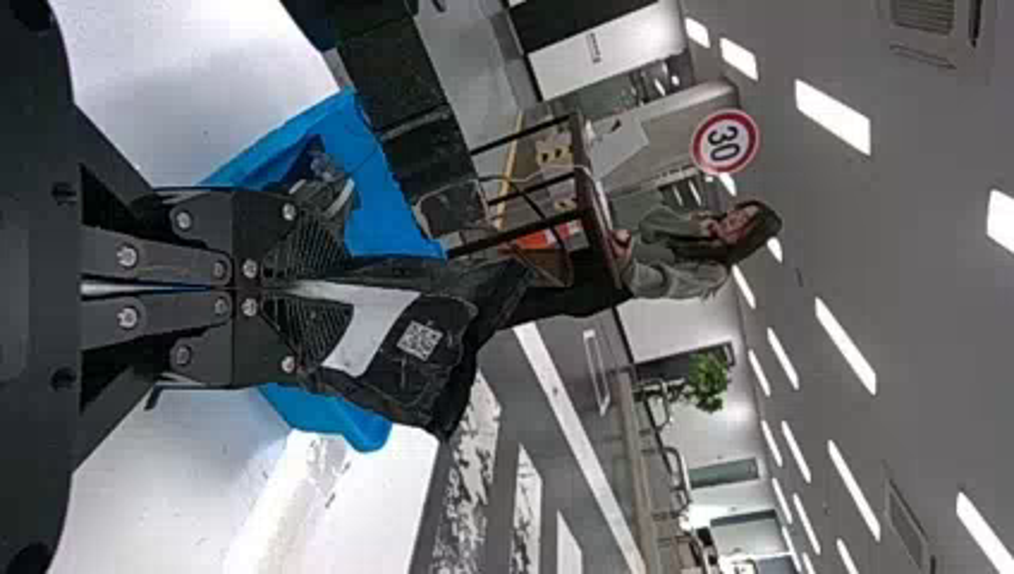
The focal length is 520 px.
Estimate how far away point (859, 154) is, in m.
3.525
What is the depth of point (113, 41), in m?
0.367
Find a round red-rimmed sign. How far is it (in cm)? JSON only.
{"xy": [728, 137], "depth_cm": 345.4}
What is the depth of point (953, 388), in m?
3.245
